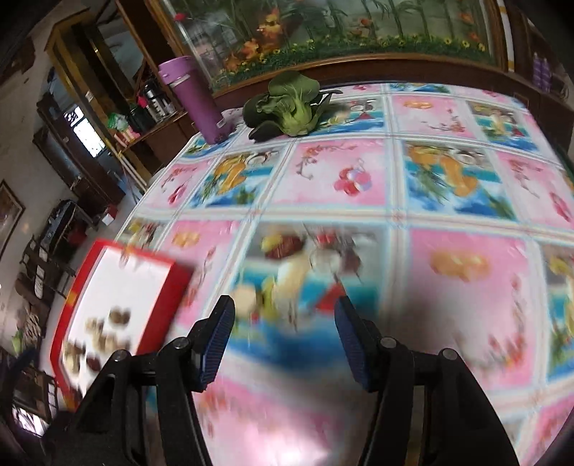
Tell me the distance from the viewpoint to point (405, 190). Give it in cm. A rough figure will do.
18 cm

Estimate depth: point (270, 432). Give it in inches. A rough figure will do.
4 in

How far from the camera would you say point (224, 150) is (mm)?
366 mm

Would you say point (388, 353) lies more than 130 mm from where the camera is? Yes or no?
no

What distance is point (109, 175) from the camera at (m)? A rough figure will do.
2.57 m

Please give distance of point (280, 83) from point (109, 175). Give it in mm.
3702 mm

